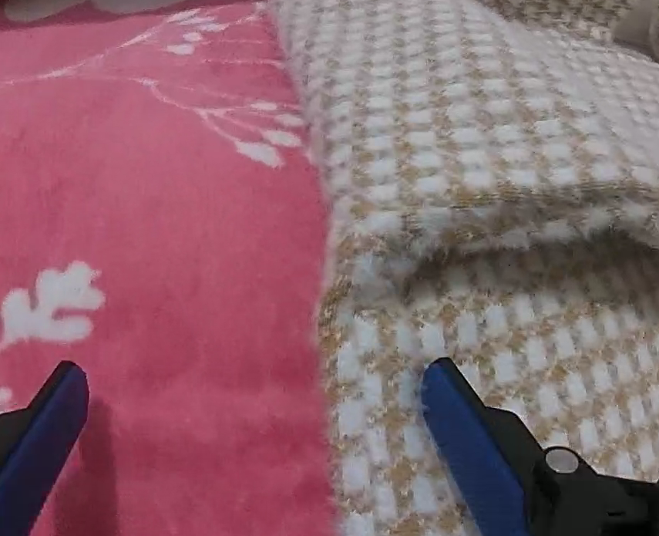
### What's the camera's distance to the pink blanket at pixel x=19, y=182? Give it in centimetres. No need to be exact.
The depth is 16 centimetres.

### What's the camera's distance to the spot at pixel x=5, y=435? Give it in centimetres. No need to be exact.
The depth is 7 centimetres.

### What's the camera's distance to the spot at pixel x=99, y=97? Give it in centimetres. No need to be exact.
The depth is 19 centimetres.

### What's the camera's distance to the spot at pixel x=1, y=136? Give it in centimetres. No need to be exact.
The depth is 17 centimetres.

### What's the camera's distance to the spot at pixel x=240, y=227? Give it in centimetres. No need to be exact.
The depth is 15 centimetres.

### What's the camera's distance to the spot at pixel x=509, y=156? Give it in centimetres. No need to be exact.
The depth is 13 centimetres.

